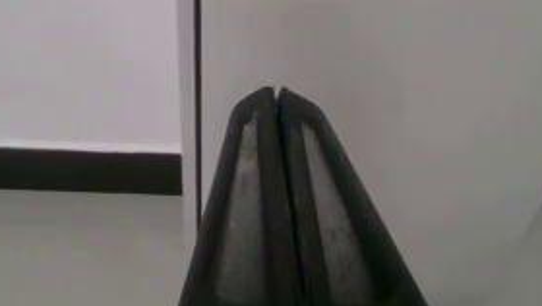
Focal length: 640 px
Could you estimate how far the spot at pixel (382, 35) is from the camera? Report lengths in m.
0.376 m
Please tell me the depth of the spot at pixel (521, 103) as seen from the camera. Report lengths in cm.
41.8 cm
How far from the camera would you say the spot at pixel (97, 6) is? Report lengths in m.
0.678 m
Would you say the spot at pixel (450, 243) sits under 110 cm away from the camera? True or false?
true
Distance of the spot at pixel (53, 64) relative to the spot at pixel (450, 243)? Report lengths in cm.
48.5 cm
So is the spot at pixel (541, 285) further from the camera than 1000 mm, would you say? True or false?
false
